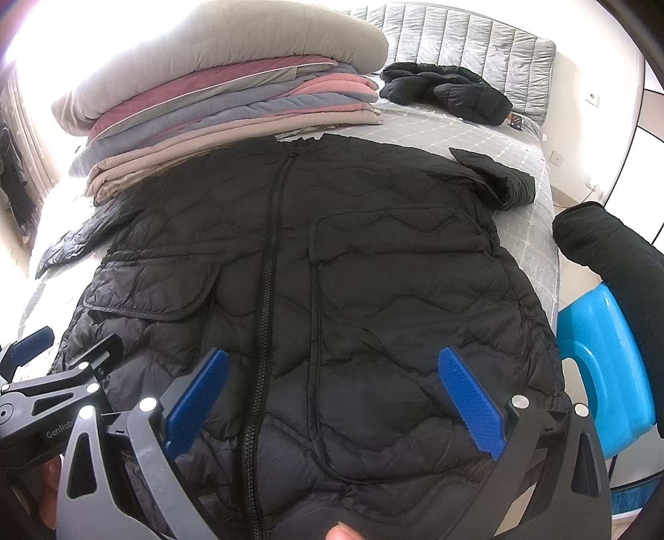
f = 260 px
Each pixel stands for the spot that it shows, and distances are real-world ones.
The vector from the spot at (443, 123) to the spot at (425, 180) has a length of 670 mm.
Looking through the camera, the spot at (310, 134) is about 625 mm away.
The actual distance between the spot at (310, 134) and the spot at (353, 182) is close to 362 mm.
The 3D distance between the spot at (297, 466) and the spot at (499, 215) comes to 466 mm.
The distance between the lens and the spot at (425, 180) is 351 mm.
